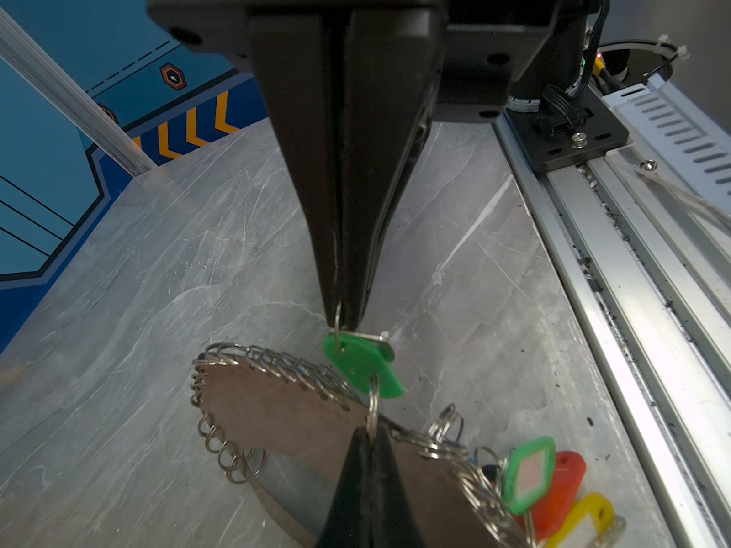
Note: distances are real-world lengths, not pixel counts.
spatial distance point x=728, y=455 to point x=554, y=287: 4 in
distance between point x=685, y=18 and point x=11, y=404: 32 in
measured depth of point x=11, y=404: 14 in
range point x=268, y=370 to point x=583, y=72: 13 in
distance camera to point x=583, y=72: 10 in
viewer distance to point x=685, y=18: 11 in
